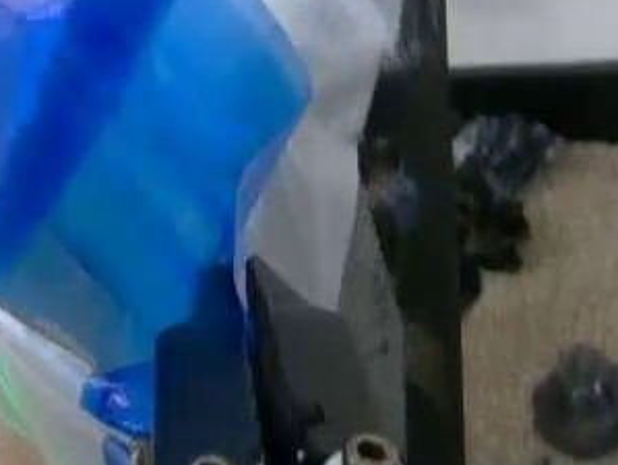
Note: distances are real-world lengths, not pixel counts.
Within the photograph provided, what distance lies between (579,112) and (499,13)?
0.083 metres

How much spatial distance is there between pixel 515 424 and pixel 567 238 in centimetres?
13.4

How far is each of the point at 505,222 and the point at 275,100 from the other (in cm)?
42.4

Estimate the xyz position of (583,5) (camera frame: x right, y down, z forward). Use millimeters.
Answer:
(191, -120, 536)

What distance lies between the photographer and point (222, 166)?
0.401ft

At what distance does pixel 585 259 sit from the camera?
497 mm

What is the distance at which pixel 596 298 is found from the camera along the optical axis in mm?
473

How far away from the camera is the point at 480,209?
1.780ft

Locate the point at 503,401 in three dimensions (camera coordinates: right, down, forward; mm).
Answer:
(115, 78, 434)

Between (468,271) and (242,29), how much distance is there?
1.338 ft

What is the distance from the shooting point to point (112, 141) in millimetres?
116

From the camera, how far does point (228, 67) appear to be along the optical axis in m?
0.121

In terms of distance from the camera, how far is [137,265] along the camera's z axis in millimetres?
120

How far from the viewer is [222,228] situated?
0.124m

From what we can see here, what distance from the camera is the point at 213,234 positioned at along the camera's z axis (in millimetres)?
123

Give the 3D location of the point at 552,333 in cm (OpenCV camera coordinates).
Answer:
(15.1, 5.0, 46.2)
